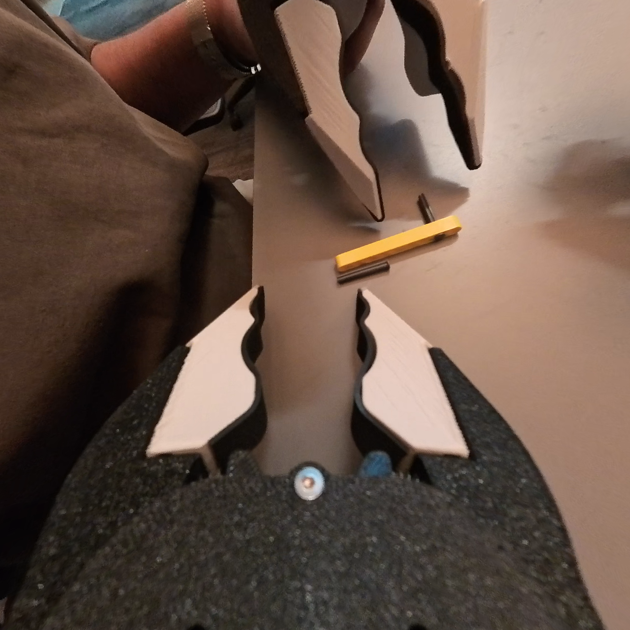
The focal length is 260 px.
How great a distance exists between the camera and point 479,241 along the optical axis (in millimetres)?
146

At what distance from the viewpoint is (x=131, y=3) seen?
1.979 m

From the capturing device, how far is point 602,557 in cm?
10.2

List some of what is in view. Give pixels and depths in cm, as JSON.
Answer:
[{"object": "loose axle", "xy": [363, 271], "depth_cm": 15.7}, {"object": "beam", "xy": [397, 241], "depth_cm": 15.1}]

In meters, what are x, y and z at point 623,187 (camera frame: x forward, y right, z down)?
(0.133, 0.156, -0.065)

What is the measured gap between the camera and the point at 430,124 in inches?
6.85

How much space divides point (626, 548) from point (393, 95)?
0.267 metres

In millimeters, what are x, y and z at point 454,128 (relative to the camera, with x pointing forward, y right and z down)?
(140, 74, -99)

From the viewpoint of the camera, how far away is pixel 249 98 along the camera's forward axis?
1.329 metres

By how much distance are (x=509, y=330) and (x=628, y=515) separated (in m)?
0.080

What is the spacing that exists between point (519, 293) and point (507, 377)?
0.141 ft

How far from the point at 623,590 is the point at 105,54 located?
48.1cm

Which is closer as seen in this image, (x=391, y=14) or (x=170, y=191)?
(x=170, y=191)

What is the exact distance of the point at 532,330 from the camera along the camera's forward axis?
0.128 metres

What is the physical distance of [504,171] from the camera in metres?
0.152

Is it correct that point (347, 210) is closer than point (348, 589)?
No

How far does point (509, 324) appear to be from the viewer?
0.132 meters
